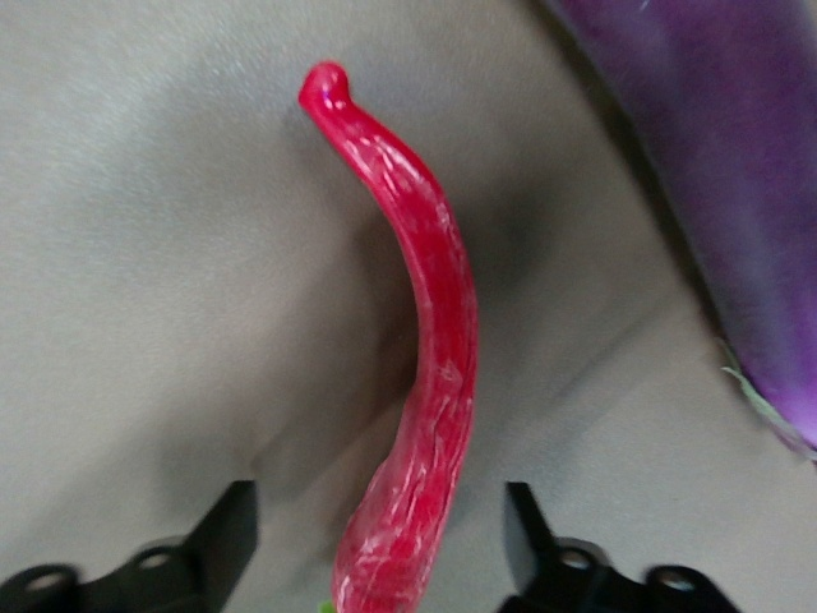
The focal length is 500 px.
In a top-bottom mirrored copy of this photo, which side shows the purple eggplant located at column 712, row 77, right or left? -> Right
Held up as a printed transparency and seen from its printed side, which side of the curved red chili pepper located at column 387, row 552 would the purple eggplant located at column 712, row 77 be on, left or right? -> Right
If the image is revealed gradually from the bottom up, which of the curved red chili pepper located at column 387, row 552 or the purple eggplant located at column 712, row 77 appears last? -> The purple eggplant
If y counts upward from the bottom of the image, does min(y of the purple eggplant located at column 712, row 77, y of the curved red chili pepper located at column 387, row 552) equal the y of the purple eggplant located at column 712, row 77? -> No
